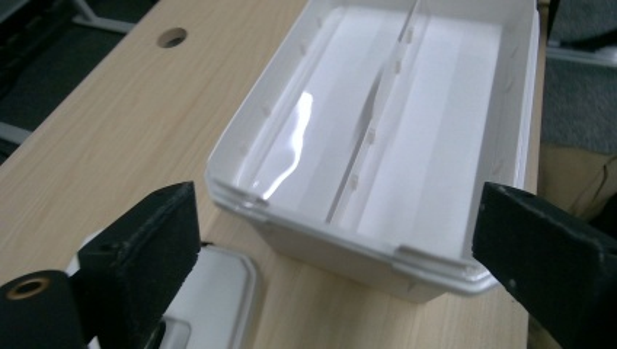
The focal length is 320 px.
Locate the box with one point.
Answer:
(379, 137)

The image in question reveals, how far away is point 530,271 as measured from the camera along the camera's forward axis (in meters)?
0.08

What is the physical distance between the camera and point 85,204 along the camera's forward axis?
360mm

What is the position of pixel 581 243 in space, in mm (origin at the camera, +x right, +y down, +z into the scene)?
(55, 14, 63)

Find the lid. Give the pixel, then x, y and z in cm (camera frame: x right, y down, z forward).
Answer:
(219,298), at (-7.4, 10.2, 25.9)

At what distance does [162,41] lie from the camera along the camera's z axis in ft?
1.66

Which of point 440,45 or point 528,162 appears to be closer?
point 528,162

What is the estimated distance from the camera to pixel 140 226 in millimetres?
68

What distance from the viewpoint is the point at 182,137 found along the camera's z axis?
393 millimetres

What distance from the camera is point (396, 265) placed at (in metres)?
0.16

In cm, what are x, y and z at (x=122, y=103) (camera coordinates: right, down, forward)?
(-25.8, -9.9, 43.6)

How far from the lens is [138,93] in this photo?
1.452ft

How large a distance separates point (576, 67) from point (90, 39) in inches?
86.16

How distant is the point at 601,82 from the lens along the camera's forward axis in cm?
113.2

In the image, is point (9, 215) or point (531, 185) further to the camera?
point (9, 215)

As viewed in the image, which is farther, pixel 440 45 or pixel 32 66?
pixel 32 66

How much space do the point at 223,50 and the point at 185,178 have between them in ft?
0.71

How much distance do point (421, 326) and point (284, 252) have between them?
0.425 feet

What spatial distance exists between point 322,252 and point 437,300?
120mm
